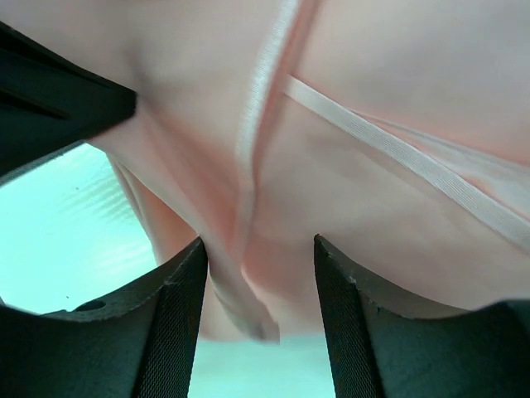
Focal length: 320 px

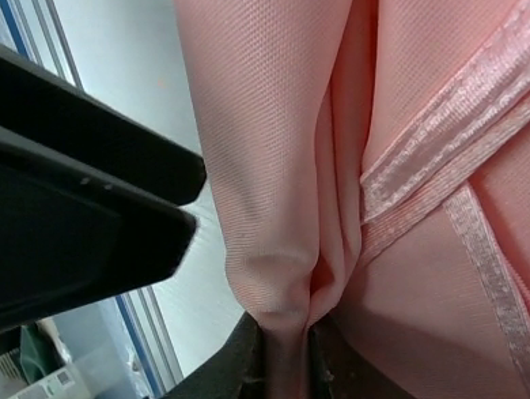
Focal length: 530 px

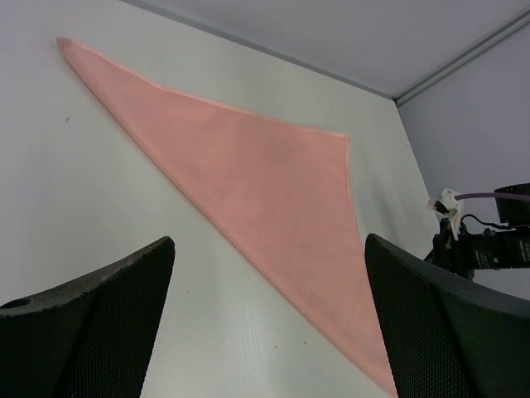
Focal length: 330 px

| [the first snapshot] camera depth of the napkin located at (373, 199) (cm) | 13.6 |
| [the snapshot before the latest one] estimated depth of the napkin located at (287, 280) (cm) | 11.4 |
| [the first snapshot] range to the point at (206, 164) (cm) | 16.0 |
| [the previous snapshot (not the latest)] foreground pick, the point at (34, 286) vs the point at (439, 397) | point at (34, 286) |
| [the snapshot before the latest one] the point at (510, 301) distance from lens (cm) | 8.9 |
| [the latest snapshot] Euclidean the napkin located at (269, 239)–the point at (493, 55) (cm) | 71.5 |
